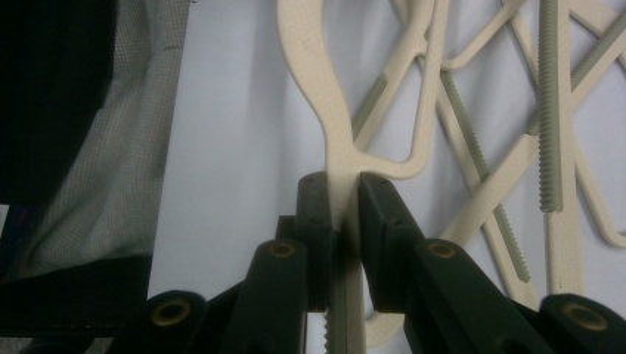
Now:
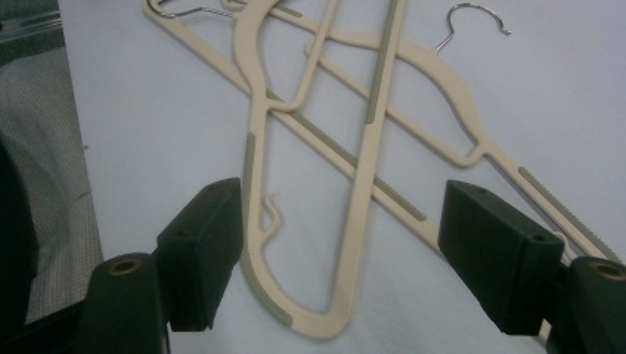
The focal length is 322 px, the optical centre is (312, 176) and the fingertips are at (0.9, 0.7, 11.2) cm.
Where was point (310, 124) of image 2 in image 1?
[456, 94]
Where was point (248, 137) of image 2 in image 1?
[378, 79]
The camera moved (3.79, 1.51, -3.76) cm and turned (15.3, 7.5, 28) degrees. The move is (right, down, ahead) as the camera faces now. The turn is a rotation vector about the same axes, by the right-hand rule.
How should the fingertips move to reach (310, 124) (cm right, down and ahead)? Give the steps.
In image 1: (456, 94)
Lens distortion: small
With the camera's turn undone = (456, 94) rotated by (-15.3, -7.5, -28) degrees = (373, 137)
Parallax in x = 373 - 310 = 63 px
Pixels from centre = 373 - 312 = 61 px
Depth = (focal length * move right - pixels from centre * move ahead) / parallax = (322 * 3.79 - 61 * (-3.76)) / 63 = (1220.38 - (-229.36)) / 63 = 1449.74 / 63 = 23.0 cm
Right of the camera = (x - centre x) * depth / focal length = (310 - 312) * 23.0 / 322 = -0.1 cm
Down from the camera = (y - centre y) * depth / focal length = (124 - 176) * 23.0 / 322 = -3.7 cm
Offset = (right, down, depth) - fingertips = (-0.1, -3.7, 23.0) - (0.9, 0.7, 11.2) = (-1.0, -4.4, 11.8) cm
If I closed now, would that point be between the fingertips? no
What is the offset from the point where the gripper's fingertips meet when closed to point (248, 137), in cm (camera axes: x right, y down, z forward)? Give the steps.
In image 1: (378, 79)
Lens distortion: small
With the camera's turn undone = (378, 79) rotated by (-15.3, -7.5, -28) degrees = (304, 157)
Parallax in x = 304 - 248 = 56 px
Pixels from centre = 304 - 312 = -8 px
Depth = (focal length * move right - pixels from centre * move ahead) / parallax = (322 * 3.79 - (-8) * (-3.76)) / 56 = (1220.38 - 30.08) / 56 = 1190.3 / 56 = 21.3 cm
Right of the camera = (x - centre x) * depth / focal length = (248 - 312) * 21.3 / 322 = -4.2 cm
Down from the camera = (y - centre y) * depth / focal length = (137 - 176) * 21.3 / 322 = -2.6 cm
Offset = (right, down, depth) - fingertips = (-4.2, -2.6, 21.3) - (0.9, 0.7, 11.2) = (-5.1, -3.3, 10.1) cm
If I closed now, would that point be between the fingertips? no
